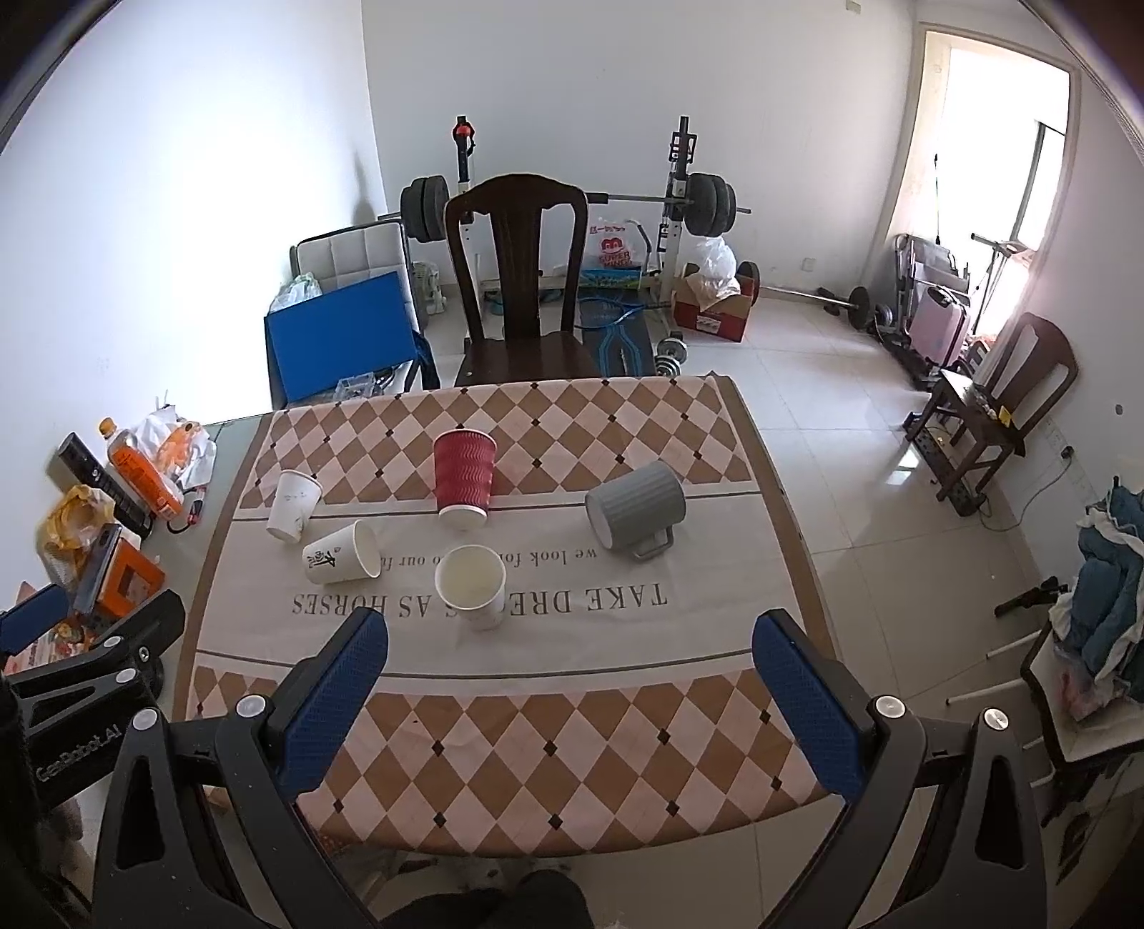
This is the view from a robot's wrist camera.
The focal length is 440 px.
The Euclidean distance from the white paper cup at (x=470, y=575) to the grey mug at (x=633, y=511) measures 20.1 centimeters.
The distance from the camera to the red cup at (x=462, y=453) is 56.3 centimeters.
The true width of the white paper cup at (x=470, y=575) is 7.6 centimeters.
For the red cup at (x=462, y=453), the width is 7.6 centimeters.
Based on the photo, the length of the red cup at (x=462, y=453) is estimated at 13.3 centimeters.
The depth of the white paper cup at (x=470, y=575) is 47.2 centimeters.
